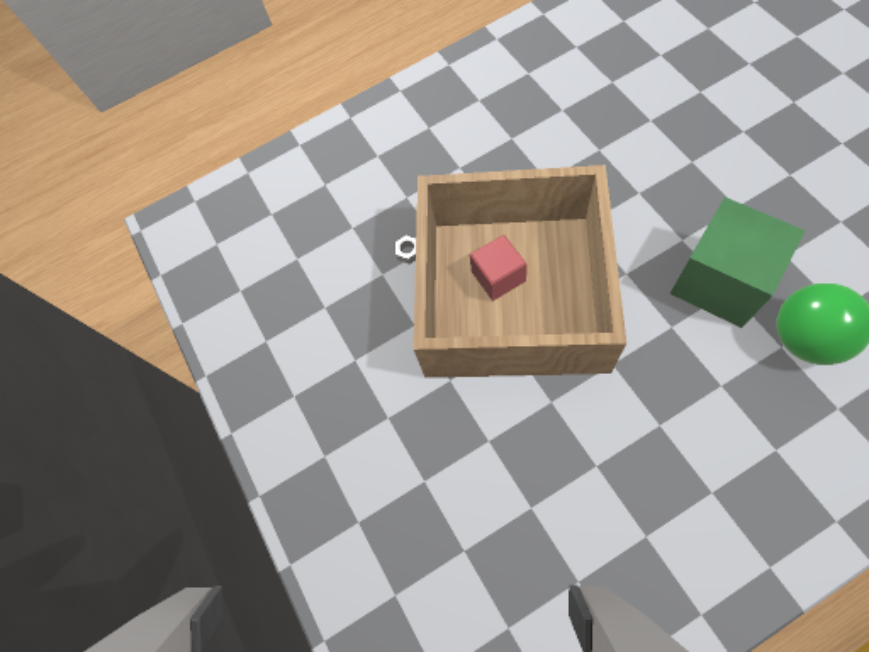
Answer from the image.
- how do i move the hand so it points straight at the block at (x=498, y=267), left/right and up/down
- right by 5.6 cm, up by 8.6 cm
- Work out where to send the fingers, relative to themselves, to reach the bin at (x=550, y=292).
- right by 10.0 cm, up by 6.7 cm, forward by 33.7 cm
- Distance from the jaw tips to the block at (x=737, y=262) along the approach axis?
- 27.4 cm
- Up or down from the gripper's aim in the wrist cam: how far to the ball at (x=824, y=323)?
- up by 4.9 cm
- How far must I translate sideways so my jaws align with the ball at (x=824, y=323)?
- right by 26.2 cm
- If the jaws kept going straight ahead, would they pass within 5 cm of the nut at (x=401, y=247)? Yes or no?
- no
